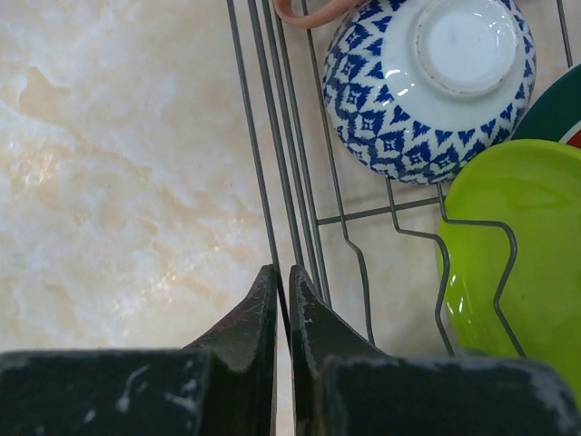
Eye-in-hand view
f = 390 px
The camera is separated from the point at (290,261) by 9.9 in.
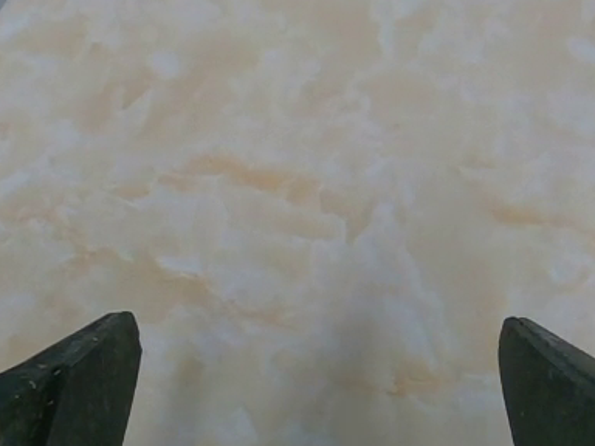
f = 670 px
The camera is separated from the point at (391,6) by 11.6 in.
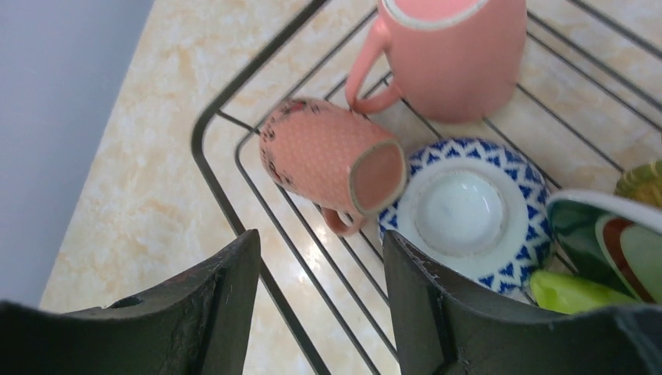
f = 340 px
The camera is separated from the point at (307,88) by 12.8 in.
